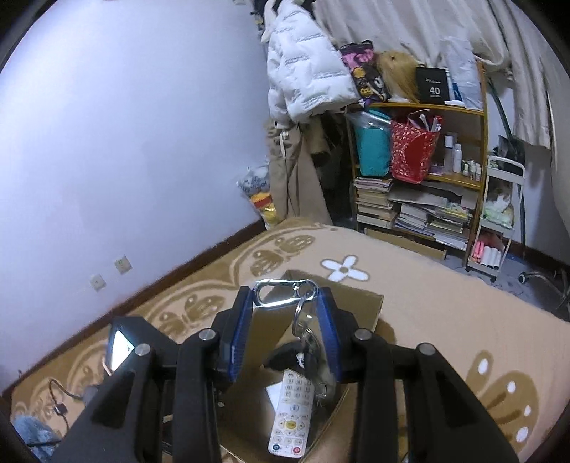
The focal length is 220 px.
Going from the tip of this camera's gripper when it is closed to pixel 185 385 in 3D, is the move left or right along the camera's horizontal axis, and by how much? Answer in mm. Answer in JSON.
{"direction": "left", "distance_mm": 31}

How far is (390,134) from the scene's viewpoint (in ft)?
2.625

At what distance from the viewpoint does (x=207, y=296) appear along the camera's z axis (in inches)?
18.62

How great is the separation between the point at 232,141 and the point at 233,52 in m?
0.625

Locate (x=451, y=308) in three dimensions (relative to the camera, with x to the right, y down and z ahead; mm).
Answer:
(306, 130, 298)

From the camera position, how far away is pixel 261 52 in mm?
1095

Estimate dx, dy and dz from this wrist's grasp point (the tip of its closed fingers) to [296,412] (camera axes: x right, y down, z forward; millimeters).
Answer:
(14, 168, 65)

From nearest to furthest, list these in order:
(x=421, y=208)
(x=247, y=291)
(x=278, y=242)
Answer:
(x=247, y=291)
(x=278, y=242)
(x=421, y=208)

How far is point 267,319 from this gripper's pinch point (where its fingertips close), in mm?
187

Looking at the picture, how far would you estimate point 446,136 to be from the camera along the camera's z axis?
69.9cm

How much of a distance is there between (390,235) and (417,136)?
572 mm

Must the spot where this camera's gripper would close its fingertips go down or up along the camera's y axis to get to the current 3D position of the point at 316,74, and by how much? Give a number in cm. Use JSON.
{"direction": "up", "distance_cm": 64.5}

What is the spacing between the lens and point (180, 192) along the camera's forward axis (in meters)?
1.117

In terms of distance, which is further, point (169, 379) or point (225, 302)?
point (225, 302)

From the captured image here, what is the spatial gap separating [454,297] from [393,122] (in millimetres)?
755

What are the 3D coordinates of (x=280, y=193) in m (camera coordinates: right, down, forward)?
(-0.019, -0.246, 1.224)

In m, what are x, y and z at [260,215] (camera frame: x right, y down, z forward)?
(-0.157, -0.145, 1.492)

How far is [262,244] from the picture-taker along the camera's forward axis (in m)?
0.621

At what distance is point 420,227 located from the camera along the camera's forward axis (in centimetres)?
96.8

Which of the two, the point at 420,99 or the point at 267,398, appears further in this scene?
the point at 420,99

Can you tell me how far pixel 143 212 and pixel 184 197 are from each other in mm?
252

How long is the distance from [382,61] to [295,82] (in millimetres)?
483

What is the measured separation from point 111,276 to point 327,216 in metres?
1.307

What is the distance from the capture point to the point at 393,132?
767mm

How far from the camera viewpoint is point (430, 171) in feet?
2.645

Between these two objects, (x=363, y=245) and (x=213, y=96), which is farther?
(x=213, y=96)

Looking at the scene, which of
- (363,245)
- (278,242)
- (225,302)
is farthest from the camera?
(278,242)
